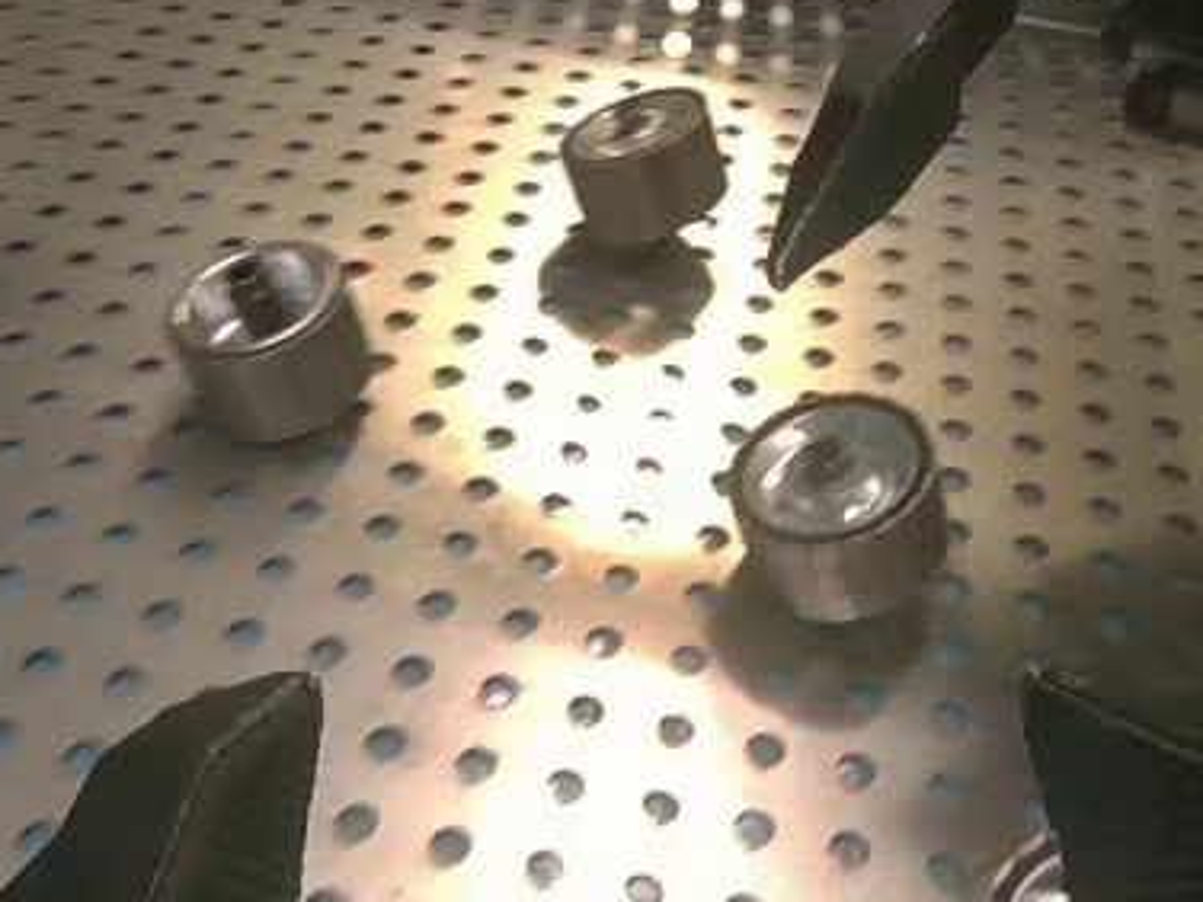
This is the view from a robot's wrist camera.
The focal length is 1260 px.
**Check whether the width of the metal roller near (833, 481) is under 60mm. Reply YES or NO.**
YES

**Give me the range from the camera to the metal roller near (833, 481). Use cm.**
About 21.7cm from the camera.

